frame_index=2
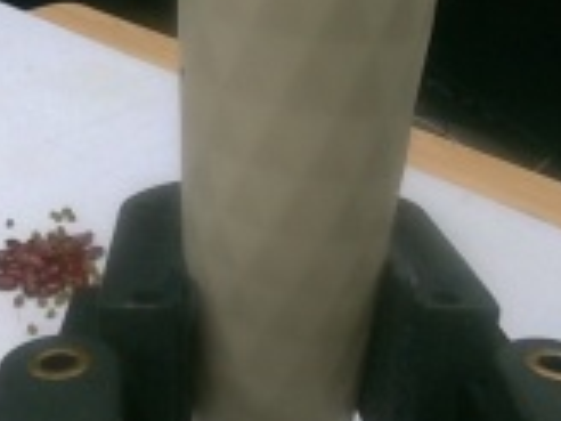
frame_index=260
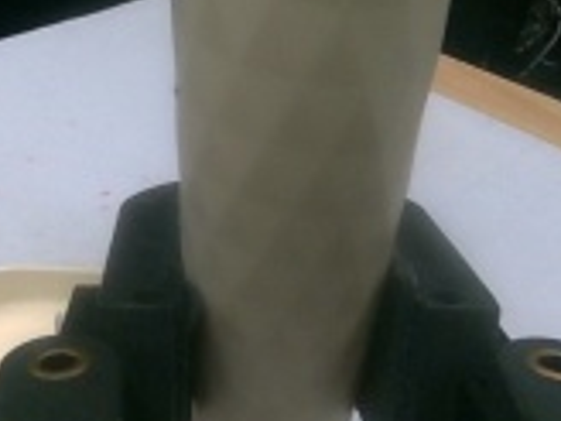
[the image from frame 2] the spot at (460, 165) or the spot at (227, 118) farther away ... The spot at (460, 165)
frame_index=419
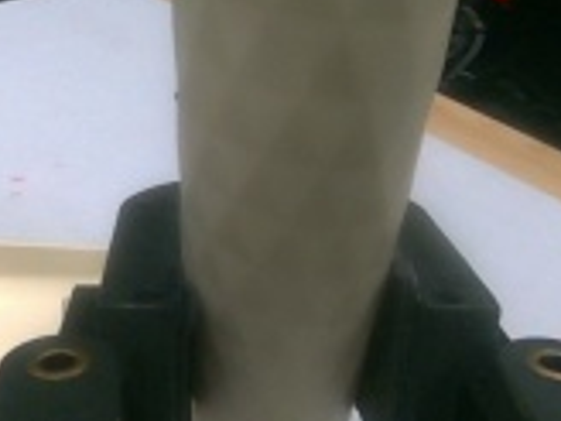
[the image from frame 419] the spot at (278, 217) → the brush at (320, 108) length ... 12 mm
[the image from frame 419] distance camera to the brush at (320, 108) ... 66 mm
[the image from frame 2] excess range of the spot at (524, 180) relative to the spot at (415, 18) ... 489 mm
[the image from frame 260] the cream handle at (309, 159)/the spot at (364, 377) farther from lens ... The spot at (364, 377)
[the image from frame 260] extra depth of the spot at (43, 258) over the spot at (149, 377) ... 240 mm
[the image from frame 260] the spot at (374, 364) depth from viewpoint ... 89 mm
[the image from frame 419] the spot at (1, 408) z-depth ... 63 mm
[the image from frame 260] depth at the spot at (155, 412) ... 78 mm
